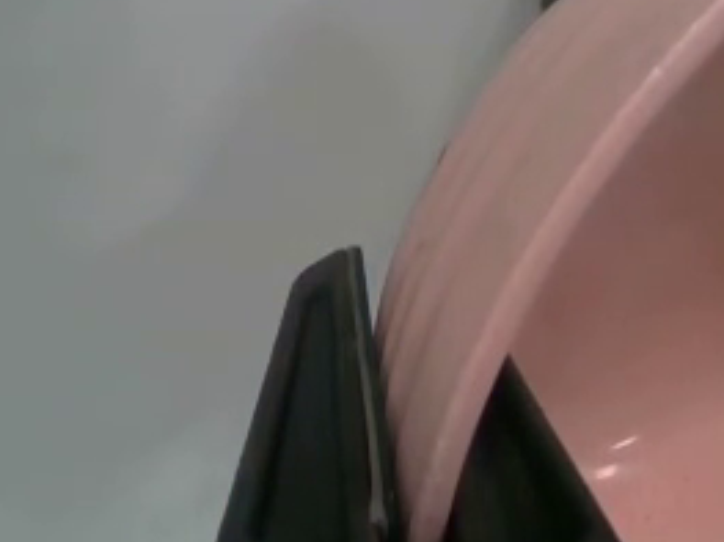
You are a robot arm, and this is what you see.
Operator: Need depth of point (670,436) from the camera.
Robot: I'd say 15.7 centimetres.
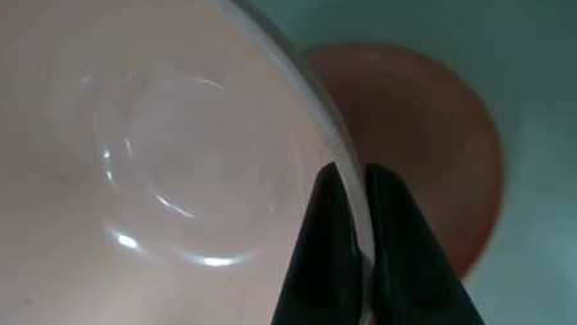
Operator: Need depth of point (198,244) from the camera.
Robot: I'd say 19.8 centimetres.
